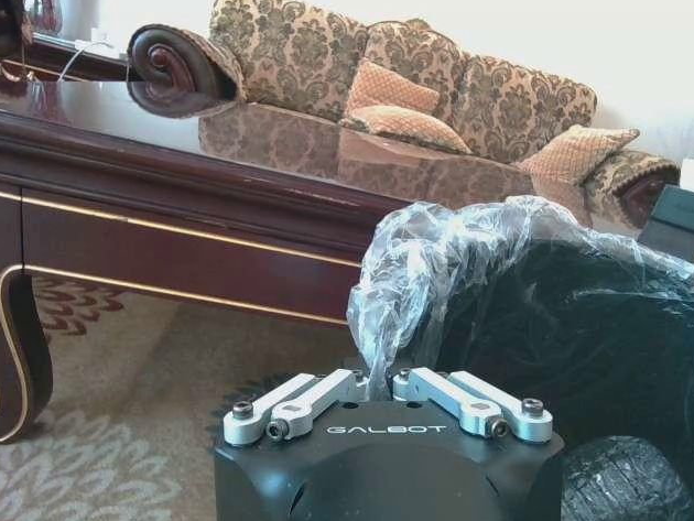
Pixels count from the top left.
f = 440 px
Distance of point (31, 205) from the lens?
0.52 meters

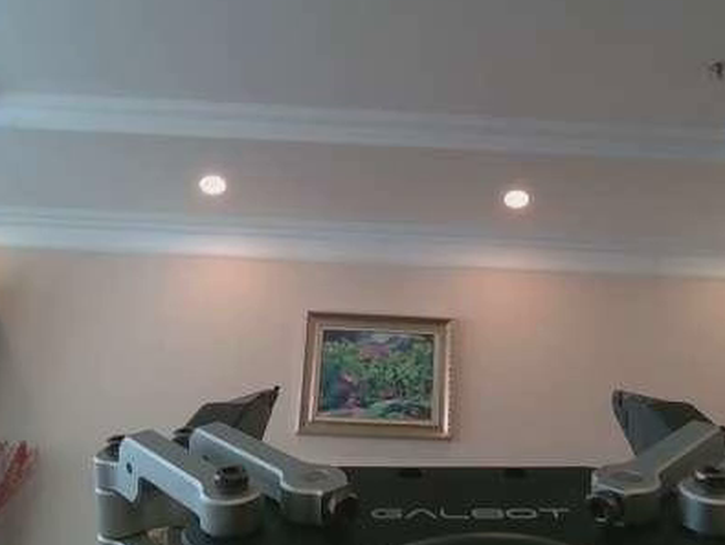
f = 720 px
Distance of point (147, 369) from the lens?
3.65 meters

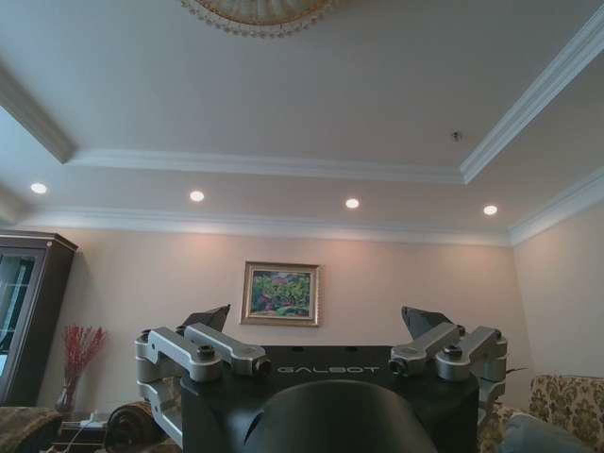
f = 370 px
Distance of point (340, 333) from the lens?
3.51 meters

